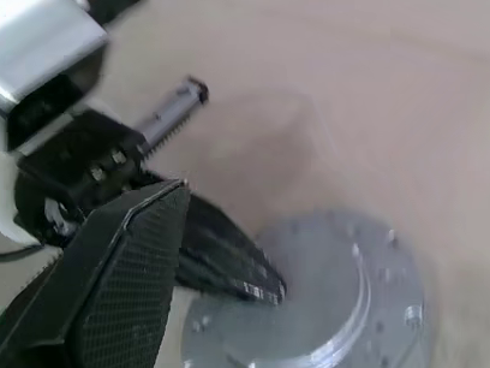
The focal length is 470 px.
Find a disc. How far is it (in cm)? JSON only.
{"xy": [315, 345], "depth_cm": 16.1}
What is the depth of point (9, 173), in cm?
16.0
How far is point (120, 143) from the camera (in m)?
0.160
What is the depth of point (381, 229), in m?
0.197
